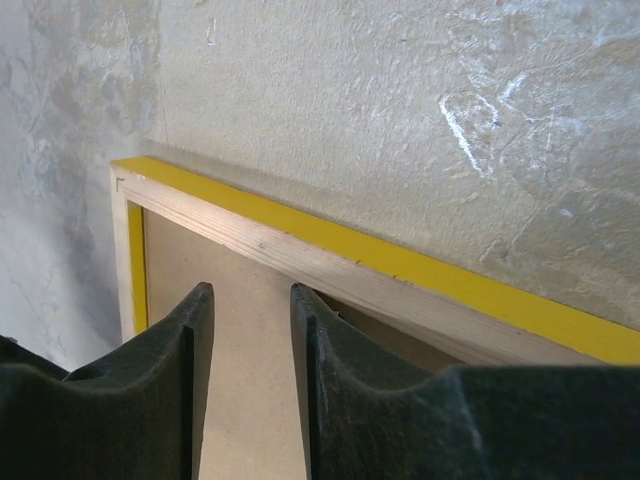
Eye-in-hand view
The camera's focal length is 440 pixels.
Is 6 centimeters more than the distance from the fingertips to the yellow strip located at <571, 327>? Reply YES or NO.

NO

